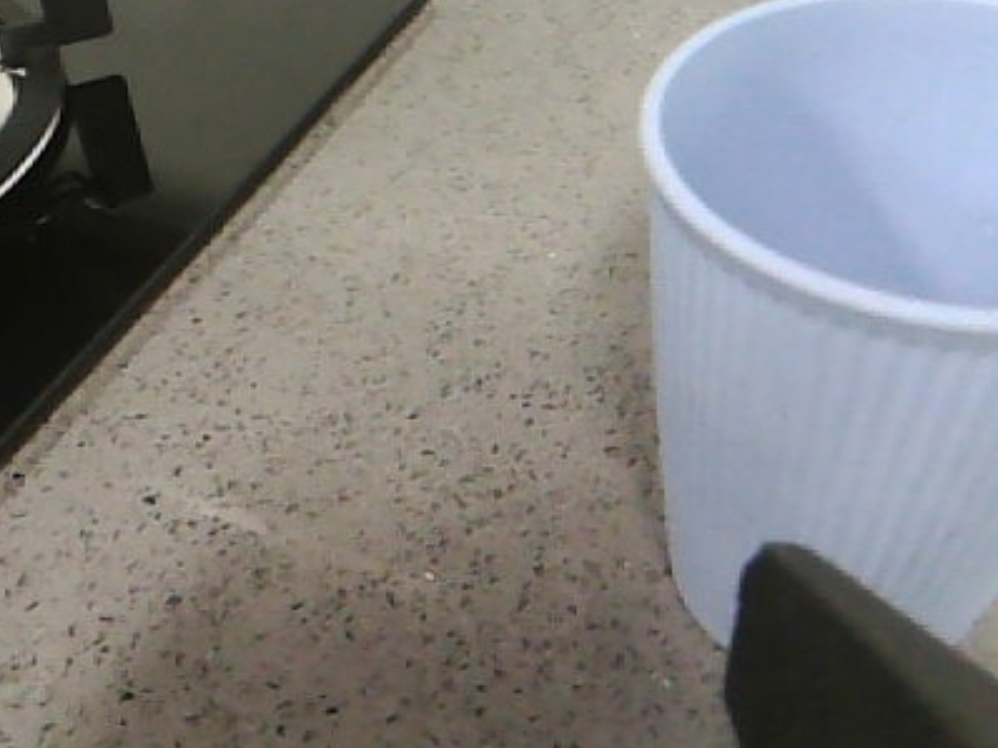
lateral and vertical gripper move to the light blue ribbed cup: Right by 0.095 metres, up by 0.017 metres
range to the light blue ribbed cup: 0.212 metres
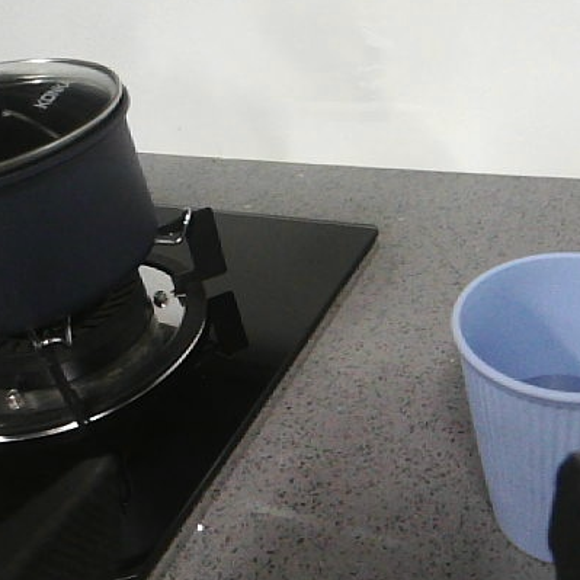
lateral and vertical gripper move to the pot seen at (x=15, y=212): Left by 0.142 metres, up by 0.002 metres
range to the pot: 0.314 metres
